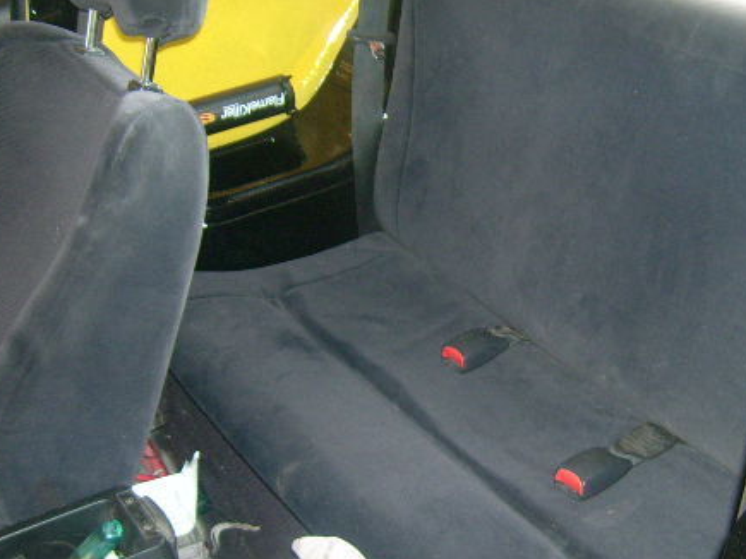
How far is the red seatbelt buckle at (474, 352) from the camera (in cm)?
148.5
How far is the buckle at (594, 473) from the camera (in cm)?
126.0
